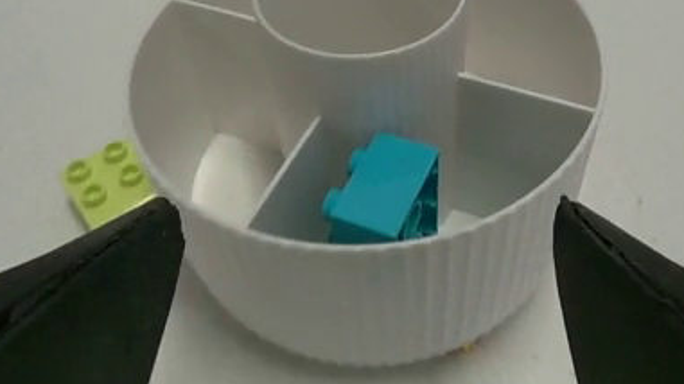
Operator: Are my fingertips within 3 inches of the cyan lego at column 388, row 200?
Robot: Yes
